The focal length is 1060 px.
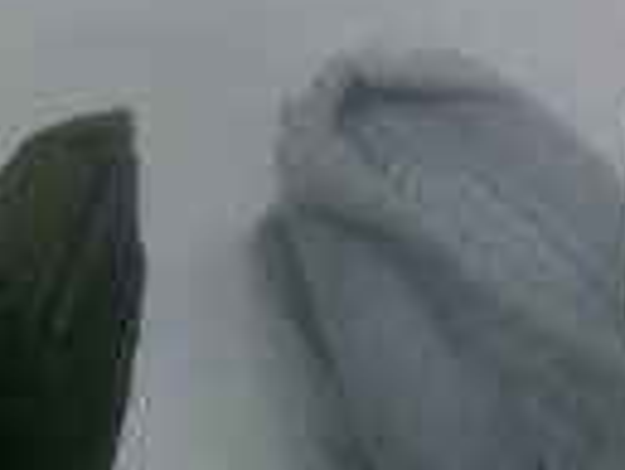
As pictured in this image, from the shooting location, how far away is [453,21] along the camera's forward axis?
22.5 centimetres

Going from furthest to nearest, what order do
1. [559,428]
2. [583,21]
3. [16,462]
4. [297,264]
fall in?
1. [583,21]
2. [297,264]
3. [559,428]
4. [16,462]

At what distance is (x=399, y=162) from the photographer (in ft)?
0.632

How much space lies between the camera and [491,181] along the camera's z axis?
18.9cm

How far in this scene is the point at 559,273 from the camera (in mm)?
180

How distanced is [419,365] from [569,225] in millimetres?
36

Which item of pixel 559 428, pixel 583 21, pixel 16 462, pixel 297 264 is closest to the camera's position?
pixel 16 462

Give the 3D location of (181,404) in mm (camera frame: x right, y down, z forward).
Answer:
(-24, 31, 198)

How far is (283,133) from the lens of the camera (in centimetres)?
20.5

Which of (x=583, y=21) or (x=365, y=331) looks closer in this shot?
(x=365, y=331)

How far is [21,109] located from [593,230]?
0.111m

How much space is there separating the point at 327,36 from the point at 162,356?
0.245 feet

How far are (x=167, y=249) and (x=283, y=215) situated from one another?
0.024 metres

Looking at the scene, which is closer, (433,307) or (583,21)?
(433,307)

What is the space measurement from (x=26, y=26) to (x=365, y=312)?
90mm

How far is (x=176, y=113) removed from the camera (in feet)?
0.691

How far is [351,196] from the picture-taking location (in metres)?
0.190

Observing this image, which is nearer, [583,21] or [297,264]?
[297,264]

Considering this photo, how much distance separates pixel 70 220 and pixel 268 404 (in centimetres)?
12.4

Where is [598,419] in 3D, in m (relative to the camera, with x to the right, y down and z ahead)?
(0.047, 0.030, 0.178)

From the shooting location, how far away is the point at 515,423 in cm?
18.2

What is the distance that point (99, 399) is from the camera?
0.085m

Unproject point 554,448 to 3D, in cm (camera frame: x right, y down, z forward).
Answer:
(4.0, 3.5, 18.1)
